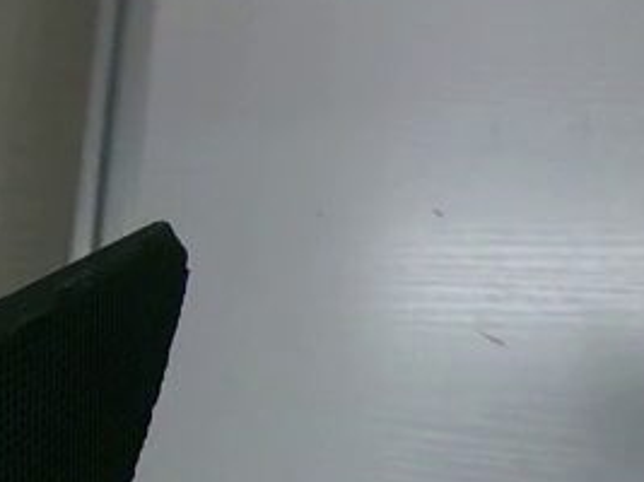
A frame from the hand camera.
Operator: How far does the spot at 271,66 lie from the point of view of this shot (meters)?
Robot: Approx. 0.450 meters.
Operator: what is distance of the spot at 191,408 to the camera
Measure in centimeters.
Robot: Approx. 45.1 centimeters.
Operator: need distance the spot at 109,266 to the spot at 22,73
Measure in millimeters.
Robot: Approx. 398 millimeters.
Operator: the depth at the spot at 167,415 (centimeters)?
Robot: Approx. 45.5 centimeters.
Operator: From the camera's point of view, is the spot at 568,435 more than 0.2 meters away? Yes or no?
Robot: Yes.
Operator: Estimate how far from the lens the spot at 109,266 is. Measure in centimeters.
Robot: Approx. 12.9 centimeters.
